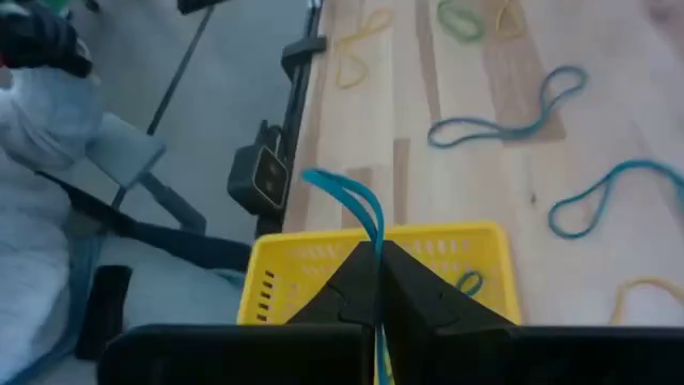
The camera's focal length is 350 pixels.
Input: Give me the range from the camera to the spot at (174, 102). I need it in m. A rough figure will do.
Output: Approximately 2.06 meters
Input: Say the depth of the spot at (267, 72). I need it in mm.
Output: Approximately 1901 millimeters
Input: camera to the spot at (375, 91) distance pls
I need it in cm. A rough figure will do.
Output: Approximately 35 centimeters
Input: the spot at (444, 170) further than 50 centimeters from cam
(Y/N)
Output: N
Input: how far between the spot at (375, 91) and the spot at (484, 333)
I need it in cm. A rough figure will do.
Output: Approximately 33 centimeters
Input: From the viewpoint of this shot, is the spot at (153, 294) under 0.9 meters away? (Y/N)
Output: Y
